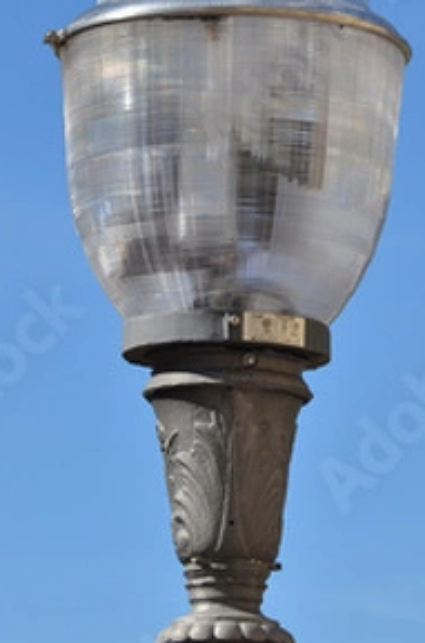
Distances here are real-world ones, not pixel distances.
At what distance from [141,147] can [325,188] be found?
355mm

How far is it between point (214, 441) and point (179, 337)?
21 cm

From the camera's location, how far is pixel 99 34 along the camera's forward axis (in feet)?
15.9

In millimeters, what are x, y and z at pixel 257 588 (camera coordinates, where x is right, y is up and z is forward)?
(82, -490, 4689)

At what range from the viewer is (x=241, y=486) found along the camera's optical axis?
15.3 feet

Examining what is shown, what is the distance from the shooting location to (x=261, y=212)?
4725 mm

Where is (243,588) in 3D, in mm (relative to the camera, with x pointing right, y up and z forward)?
(57, -488, 4673)

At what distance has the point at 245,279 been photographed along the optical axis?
475 cm

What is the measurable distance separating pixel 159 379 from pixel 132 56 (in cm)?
61

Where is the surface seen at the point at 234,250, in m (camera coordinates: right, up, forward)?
(0.04, 0.13, 4.74)

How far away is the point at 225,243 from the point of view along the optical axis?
475cm

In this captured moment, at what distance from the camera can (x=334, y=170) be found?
477 cm

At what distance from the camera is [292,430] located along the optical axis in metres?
4.80

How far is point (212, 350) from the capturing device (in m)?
4.72

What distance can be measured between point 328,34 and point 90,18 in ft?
1.53

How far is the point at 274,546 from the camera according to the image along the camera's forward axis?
4722 mm

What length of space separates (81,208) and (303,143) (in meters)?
0.47

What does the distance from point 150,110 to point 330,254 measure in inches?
17.3
